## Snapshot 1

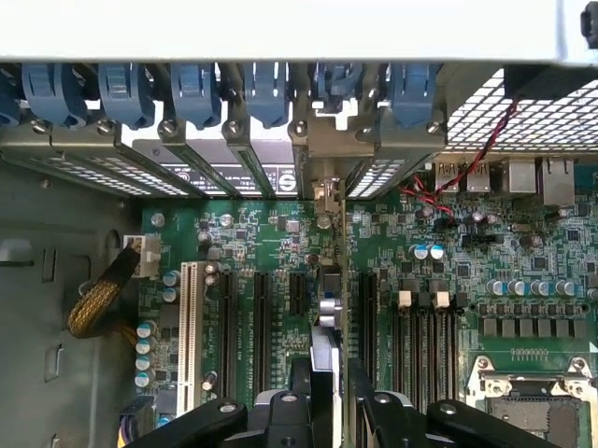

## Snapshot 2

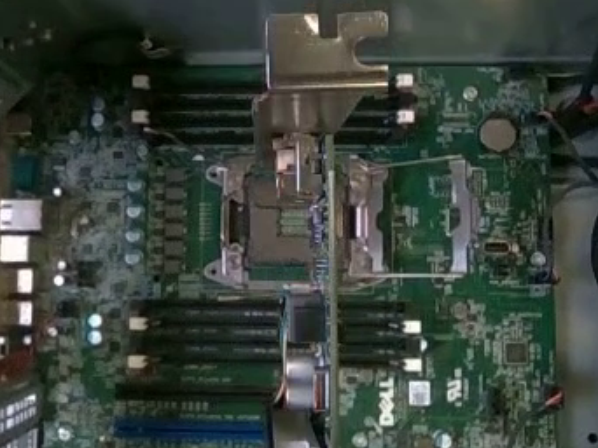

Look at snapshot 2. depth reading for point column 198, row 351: 38 centimetres
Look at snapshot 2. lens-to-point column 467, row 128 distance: 39 centimetres
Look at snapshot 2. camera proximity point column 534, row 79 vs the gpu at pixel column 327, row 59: the gpu at pixel column 327, row 59
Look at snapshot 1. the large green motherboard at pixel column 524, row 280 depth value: 22 centimetres
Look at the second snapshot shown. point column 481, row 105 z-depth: 40 centimetres
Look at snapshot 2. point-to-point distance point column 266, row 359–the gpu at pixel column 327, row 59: 27 centimetres
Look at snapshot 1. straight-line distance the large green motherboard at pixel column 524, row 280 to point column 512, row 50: 19 centimetres
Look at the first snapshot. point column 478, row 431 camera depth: 8 centimetres
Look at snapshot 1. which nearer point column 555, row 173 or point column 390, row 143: point column 390, row 143
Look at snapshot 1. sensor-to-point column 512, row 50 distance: 7 centimetres
